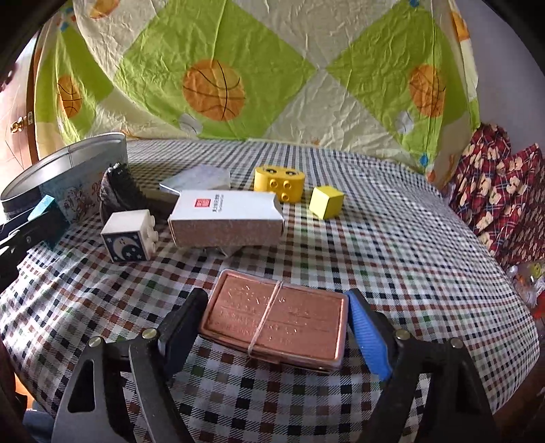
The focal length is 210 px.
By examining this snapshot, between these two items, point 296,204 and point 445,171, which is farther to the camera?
point 445,171

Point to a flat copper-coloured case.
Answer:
[273,320]

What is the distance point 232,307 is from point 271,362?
0.114 feet

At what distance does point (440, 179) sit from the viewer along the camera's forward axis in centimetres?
49.5

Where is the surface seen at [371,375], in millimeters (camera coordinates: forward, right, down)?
(98, 60, 87)

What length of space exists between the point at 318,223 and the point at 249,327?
0.157m

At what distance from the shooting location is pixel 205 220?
0.129 metres

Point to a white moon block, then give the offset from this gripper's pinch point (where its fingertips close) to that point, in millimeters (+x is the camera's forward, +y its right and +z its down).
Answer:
(129, 235), offset (2, -111, -36)

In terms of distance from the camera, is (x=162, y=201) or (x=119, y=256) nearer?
(x=119, y=256)

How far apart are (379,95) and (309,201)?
388 millimetres

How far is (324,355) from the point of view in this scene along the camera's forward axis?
0.084 m

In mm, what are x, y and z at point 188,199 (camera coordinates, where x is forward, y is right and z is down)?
(144, -64, -26)

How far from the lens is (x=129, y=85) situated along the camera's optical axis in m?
0.338

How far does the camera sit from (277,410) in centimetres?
8.0

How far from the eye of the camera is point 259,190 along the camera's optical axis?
25.0 centimetres

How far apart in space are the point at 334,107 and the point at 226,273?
18.75 inches

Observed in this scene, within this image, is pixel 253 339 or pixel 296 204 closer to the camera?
pixel 253 339

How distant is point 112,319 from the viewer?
0.331ft

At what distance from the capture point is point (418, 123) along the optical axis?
0.405 meters
